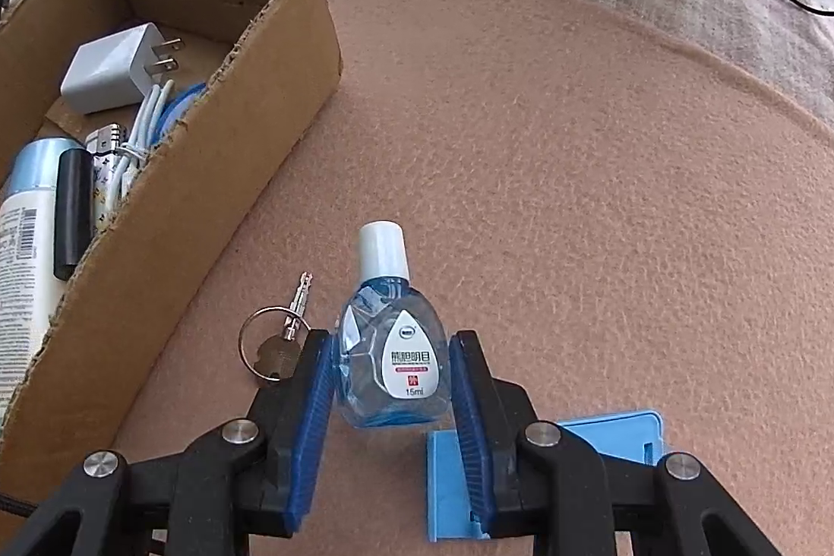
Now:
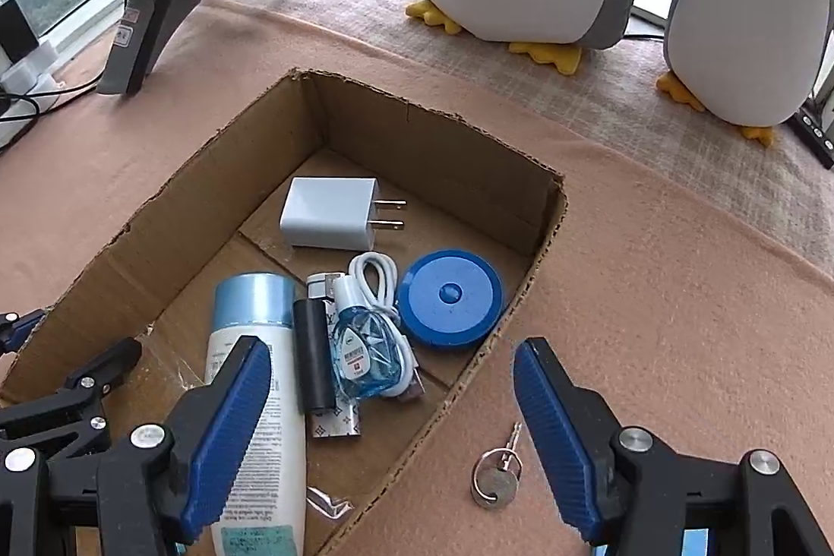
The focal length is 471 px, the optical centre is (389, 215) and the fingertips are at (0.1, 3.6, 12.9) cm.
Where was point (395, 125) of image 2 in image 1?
out of view
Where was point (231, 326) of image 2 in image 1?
[7, 200]
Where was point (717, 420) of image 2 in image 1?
[616, 263]
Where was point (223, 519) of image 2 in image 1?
out of view
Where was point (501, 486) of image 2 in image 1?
[286, 366]
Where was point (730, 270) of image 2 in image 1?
[617, 70]
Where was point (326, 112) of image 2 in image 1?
out of view
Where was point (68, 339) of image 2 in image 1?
out of view
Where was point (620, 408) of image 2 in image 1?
[455, 248]
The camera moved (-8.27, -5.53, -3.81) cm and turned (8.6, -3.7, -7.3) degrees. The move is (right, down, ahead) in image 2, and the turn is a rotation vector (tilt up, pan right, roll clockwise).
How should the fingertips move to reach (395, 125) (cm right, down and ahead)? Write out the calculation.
In image 1: out of view, so can't triangulate
Estimated depth ≈ 23.5 cm
Right of the camera = (x − centre x) × depth / focal length = (395 − 389) × 23.5 / 471 = 0.3 cm
Down from the camera = (y − centre y) × depth / focal length = (125 − 215) × 23.5 / 471 = -4.5 cm
From the fingertips = (right, down, depth) − fingertips = (0.3, -4.5, 23.5) − (0.1, 3.6, 12.9) = (0.2, -8.1, 10.6) cm
Would the fingertips close on that exact spot? no
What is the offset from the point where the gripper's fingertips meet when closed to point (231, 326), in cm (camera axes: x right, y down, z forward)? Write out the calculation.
In image 1: (7, 200)
Lens distortion: too large to triangulate
Estimated depth ≈ 20.2 cm
Right of the camera ≈ -7.2 cm
Down from the camera ≈ 5.1 cm
From the fingertips = (right, down, depth) − fingertips = (-7.2, 5.1, 20.2) − (0.1, 3.6, 12.9) = (-7.3, 1.5, 7.3) cm
Would the fingertips close on that exact spot? no
